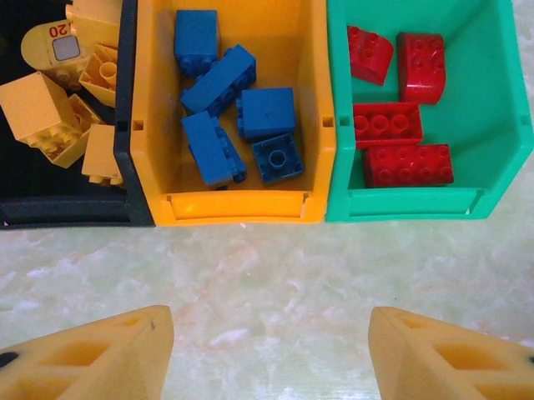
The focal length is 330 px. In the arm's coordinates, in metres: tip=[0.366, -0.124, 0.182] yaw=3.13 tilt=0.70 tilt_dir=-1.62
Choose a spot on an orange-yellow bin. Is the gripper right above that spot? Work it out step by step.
Orange-yellow bin: pixel (238, 208)
Where the gripper would land: (264, 276)
Gap right in the picture ≈ -0.020 m
Gap up in the picture ≈ 0.048 m
Picture right, in the arm's axes = (cos(yaw), sin(yaw)) = (cos(3.13), sin(3.13)) = (-1.000, 0.012)
Picture up, in the arm's axes = (-sin(yaw), cos(yaw)) = (-0.012, -1.000)
Move = gap right × picture right + gap up × picture up = -0.020 × (-1.000, 0.012) + 0.048 × (-0.012, -1.000) = (0.019, -0.048) m
Target = tip + move = (0.366, -0.124) + (0.019, -0.048) = (0.385, -0.172) m
Length of the move = √(0.019² + (-0.048)²) = 0.052 m
Lined up (within 0.02 m)? 0.052 ≥ 0.02, so no
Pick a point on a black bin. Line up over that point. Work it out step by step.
Black bin: pixel (75, 212)
Where the gripper would land: (264, 276)
Gap right in the picture ≈ -0.133 m
Gap up in the picture ≈ 0.043 m
Picture right, in the arm's axes = (cos(yaw), sin(yaw)) = (cos(3.13), sin(3.13)) = (-1.000, 0.012)
Picture up, in the arm's axes = (-sin(yaw), cos(yaw)) = (-0.012, -1.000)
Move = gap right × picture right + gap up × picture up = -0.133 × (-1.000, 0.012) + 0.043 × (-0.012, -1.000) = (0.132, -0.045) m
Target = tip + move = (0.366, -0.124) + (0.132, -0.045) = (0.498, -0.169) m
Length of the move = √(0.132² + (-0.045)²) = 0.139 m
Lined up before the move (within 0.02 m)? 0.139 ≥ 0.02, so no
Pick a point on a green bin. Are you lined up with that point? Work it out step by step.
Green bin: pixel (400, 204)
Where the gripper would land: (264, 276)
Gap right in the picture ≈ 0.095 m
Gap up in the picture ≈ 0.052 m
Picture right, in the arm's axes = (cos(yaw), sin(yaw)) = (cos(3.13), sin(3.13)) = (-1.000, 0.012)
Picture up, in the arm's axes = (-sin(yaw), cos(yaw)) = (-0.012, -1.000)
Move = gap right × picture right + gap up × picture up = 0.095 × (-1.000, 0.012) + 0.052 × (-0.012, -1.000) = (-0.096, -0.051) m
Target = tip + move = (0.366, -0.124) + (-0.096, -0.051) = (0.270, -0.175) m
Length of the move = √((-0.096)² + (-0.051)²) = 0.109 m
Lined up (within 0.02 m)? 0.109 ≥ 0.02, so no
